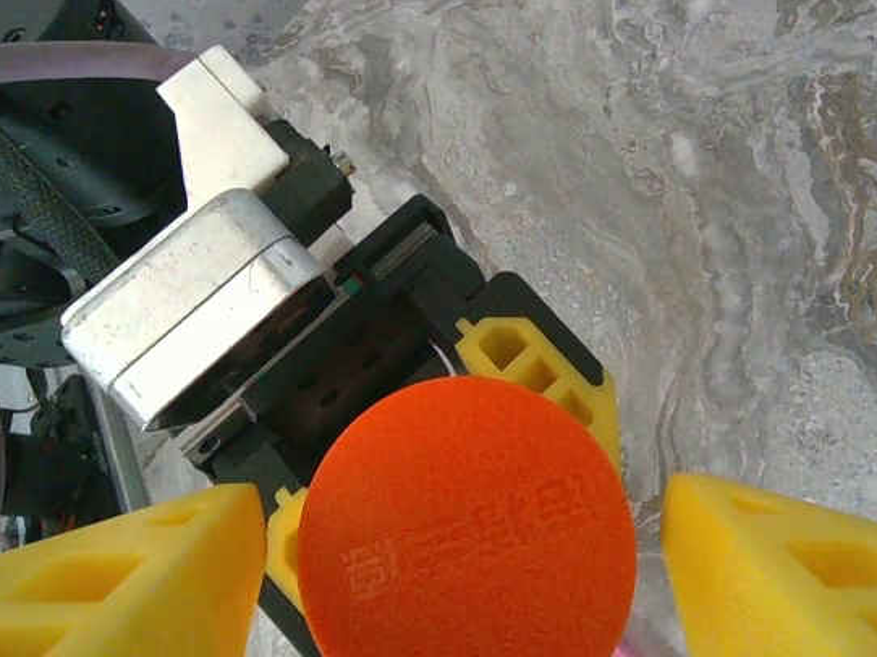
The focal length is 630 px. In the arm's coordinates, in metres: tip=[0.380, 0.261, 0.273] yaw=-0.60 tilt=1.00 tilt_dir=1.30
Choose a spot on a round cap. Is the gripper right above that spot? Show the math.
Round cap: pixel (465, 528)
Where the gripper would land: (462, 508)
Offset right in the picture ≈ 0.001 m
Offset up in the picture ≈ -0.004 m
Picture right, in the arm's axes = (cos(yaw), sin(yaw)) = (cos(-0.60), sin(-0.60)) = (0.825, -0.565)
Picture up, in the arm's axes = (-sin(yaw), cos(yaw)) = (0.565, 0.825)
Move = offset right × picture right + offset up × picture up = 0.001 × (0.825, -0.565) + (-0.004) × (0.565, 0.825) = (-0.001, -0.004) m
Target = tip + move = (0.380, 0.261) + (-0.001, -0.004) = (0.379, 0.257) m
Distance to move = √((-0.001)² + (-0.004)²) = 0.004 m
Lined up (within 0.02 m)? 0.004 < 0.02, so yes
